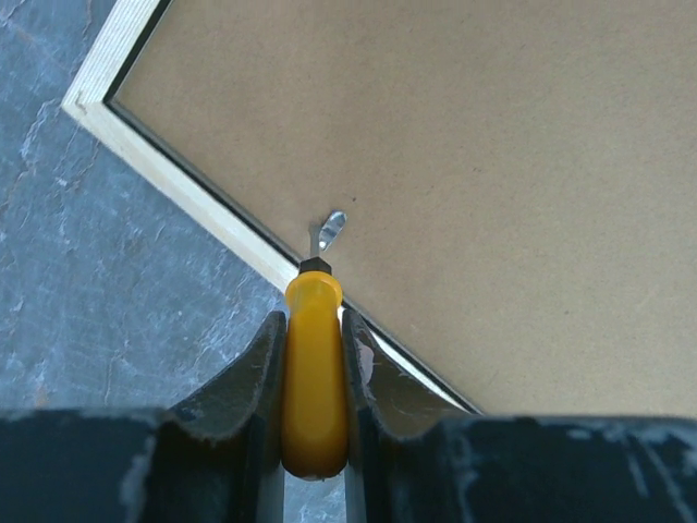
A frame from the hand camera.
What's the range from the camera to the surface at <652, 364> (millimeters)?
227 mm.

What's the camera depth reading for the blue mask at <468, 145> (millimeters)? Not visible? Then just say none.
none

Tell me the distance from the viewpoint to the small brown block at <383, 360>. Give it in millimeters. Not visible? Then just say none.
none

How far do you reckon the surface at <303, 29> is from the yellow-handled screwdriver at <314, 376> (millimeters)? Not visible? Then just say none.
148 mm.

How far off is the surface at <200, 49> from whoever took this picture (millimeters)?
198 mm.

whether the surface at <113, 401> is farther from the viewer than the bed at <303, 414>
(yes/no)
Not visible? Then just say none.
none

